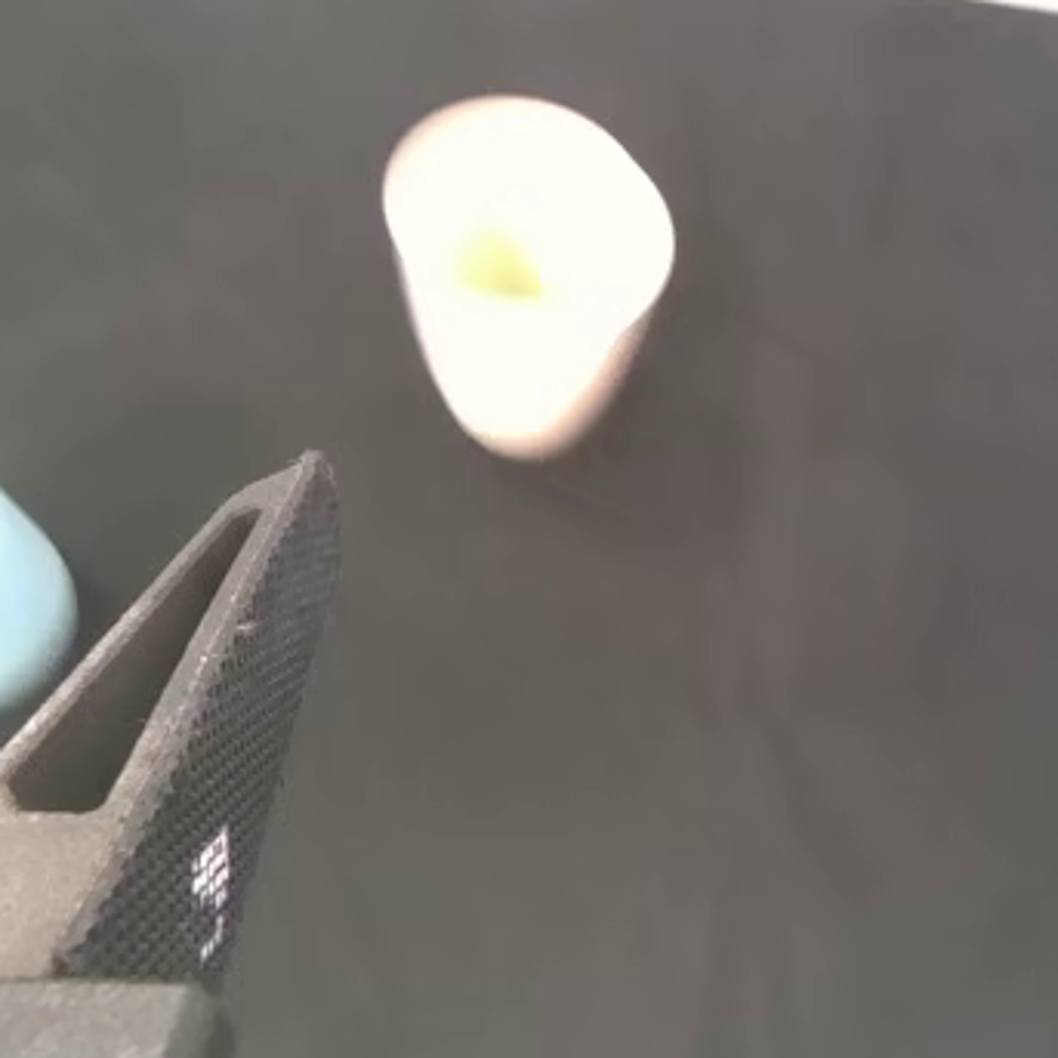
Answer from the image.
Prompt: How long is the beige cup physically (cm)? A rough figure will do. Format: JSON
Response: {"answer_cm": 12}

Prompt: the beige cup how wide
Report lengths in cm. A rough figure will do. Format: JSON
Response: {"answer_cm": 8}

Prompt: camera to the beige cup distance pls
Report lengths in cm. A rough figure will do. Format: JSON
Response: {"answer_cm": 33}

